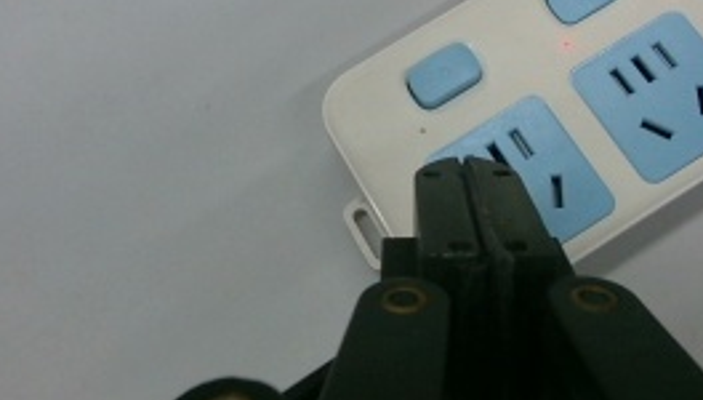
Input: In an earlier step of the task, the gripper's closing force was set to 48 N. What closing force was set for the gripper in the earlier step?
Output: The gripper's closing force was set to 48 N.
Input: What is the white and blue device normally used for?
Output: It is normally used to supply mains electricity to several appliances from a single outlet.
Input: which is deeper the power strip at [651, 73] or the surface at [113, 313]
Output: surface at [113, 313]
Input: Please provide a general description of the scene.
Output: A white power strip with light blue sockets and switches lies at an angle on a plain, pale grey surface. A dark gripper with its jaws together extends from the bottom of the view and partly covers one of the sockets. The left side of the surface is largely empty.
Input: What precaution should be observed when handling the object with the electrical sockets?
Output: Keep it dry and avoid inserting the gripper tips or any other metal object into the socket slots.
